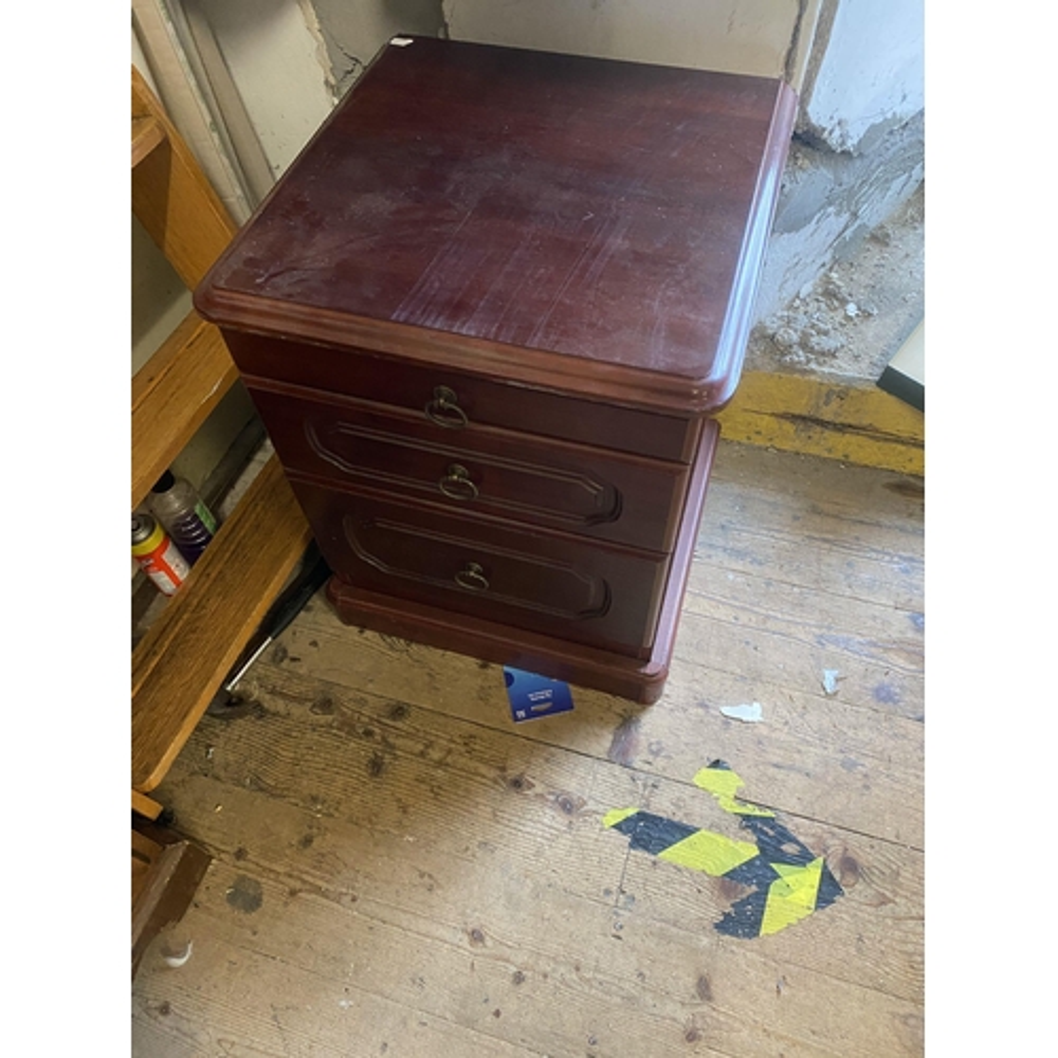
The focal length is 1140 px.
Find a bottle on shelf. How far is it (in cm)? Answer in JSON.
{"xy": [183, 515], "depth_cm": 167.3}
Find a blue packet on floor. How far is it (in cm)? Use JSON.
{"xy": [536, 695], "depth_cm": 165.0}
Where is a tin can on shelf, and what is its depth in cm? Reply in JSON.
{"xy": [157, 555], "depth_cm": 163.6}
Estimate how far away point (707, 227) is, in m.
1.221
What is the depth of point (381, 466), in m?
1.358
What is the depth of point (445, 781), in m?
1.600
